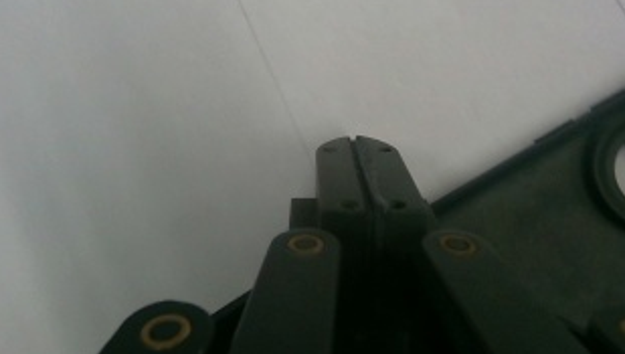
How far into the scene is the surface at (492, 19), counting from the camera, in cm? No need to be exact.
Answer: 12 cm
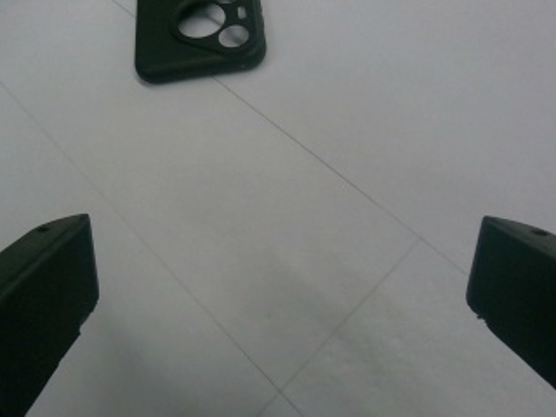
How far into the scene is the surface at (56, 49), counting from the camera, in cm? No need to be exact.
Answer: 23 cm
